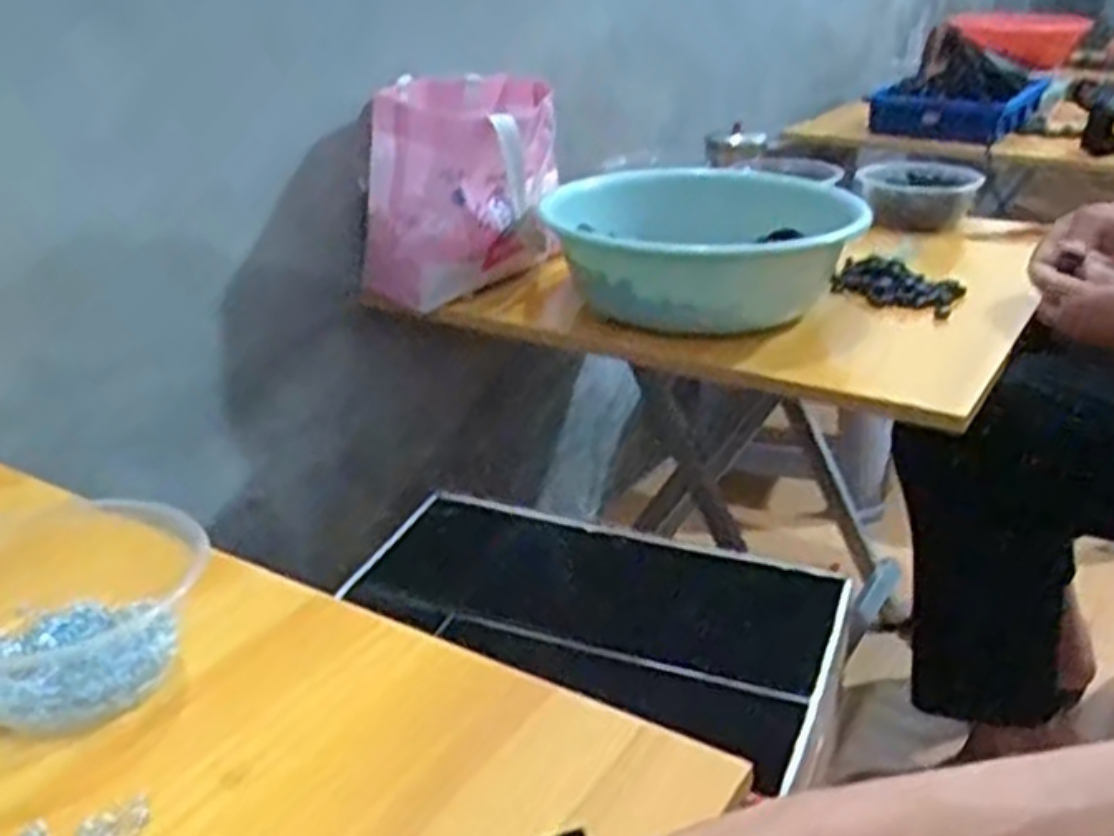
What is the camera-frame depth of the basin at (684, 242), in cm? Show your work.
Edges: (543, 222), (871, 222)
True size across the line of sight ~ 32.8 cm
Size in the image = 871 - 543 = 328 px
Focal length ~ 1050 px
Distance = focal length * true size / size in the image = 1050 * 32.8 / 328 = 105.0 cm
